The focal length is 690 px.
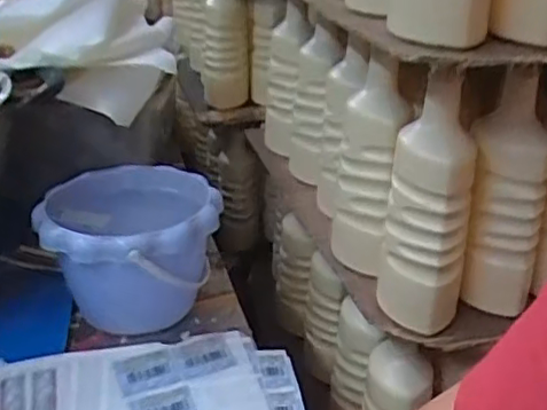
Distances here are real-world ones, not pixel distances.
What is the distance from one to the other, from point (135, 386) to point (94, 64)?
32.7cm

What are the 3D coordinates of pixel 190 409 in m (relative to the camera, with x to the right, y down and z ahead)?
(-0.064, 0.158, 0.537)

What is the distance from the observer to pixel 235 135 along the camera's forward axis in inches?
51.80

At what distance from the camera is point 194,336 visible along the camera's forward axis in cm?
62.1

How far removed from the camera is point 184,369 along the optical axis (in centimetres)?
58.5

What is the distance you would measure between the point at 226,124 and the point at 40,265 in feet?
2.28

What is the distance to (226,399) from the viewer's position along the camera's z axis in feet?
1.82

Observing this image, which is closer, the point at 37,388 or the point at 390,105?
the point at 37,388

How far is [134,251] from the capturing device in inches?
21.51

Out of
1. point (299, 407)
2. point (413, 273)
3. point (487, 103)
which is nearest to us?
point (299, 407)

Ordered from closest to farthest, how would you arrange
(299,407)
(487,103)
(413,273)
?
(299,407), (413,273), (487,103)

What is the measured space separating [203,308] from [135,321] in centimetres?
6.8

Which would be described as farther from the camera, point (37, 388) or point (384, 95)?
point (384, 95)

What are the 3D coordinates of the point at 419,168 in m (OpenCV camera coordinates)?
(0.122, -0.030, 0.574)

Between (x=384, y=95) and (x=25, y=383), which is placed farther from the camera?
(x=384, y=95)

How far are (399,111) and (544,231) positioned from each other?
0.17 meters

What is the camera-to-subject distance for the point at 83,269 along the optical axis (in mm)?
580

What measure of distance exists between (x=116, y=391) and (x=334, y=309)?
432 millimetres

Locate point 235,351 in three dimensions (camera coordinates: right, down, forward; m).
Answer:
(-0.033, 0.129, 0.608)

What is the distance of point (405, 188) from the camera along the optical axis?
58.4 centimetres

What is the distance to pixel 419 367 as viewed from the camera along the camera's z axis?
28.37 inches

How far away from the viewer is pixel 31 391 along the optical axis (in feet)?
1.84

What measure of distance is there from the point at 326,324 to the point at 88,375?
454 mm
